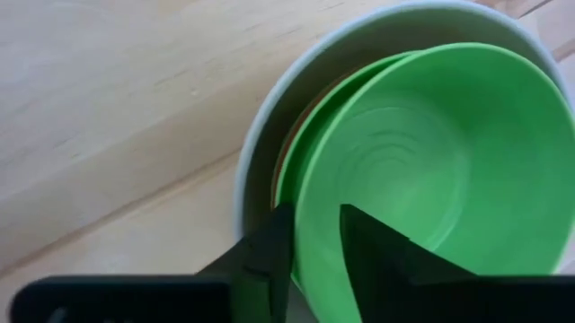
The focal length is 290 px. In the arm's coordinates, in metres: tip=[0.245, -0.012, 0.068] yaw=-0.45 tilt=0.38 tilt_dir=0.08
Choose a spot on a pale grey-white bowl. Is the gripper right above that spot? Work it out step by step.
Pale grey-white bowl: pixel (254, 153)
Where the gripper would land: (271, 179)
Gap right in the picture ~ -0.011 m
Gap up in the picture ~ 0.017 m
Picture right, in the arm's axes = (cos(yaw), sin(yaw)) = (cos(-0.45), sin(-0.45)) = (0.900, -0.435)
Picture up, in the arm's axes = (-sin(yaw), cos(yaw)) = (0.435, 0.900)
Move = gap right * picture right + gap up * picture up = -0.011 * (0.900, -0.435) + 0.017 * (0.435, 0.900) = (-0.003, 0.020) m
Goal = tip + move = (0.245, -0.012) + (-0.003, 0.020) = (0.242, 0.008) m
Length of the move = sqrt((-0.003)**2 + 0.020**2) = 0.02022 m
Lined up (within 0.02 m)? 0.02022 >= 0.02, so no
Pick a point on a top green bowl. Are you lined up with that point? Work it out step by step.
Top green bowl: pixel (431, 161)
Where the gripper would land: (271, 179)
Gap right in the picture ~ 0.080 m
Gap up in the picture ~ 0.012 m
Picture right, in the arm's axes = (cos(yaw), sin(yaw)) = (cos(-0.45), sin(-0.45)) = (0.900, -0.435)
Picture up, in the arm's axes = (-sin(yaw), cos(yaw)) = (0.435, 0.900)
Move = gap right * picture right + gap up * picture up = 0.080 * (0.900, -0.435) + 0.012 * (0.435, 0.900) = (0.077, -0.024) m
Goal = tip + move = (0.245, -0.012) + (0.077, -0.024) = (0.322, -0.036) m
Length of the move = sqrt(0.077**2 + (-0.024)**2) = 0.081 m
Lined up (within 0.02 m)? 0.081 >= 0.02, so no
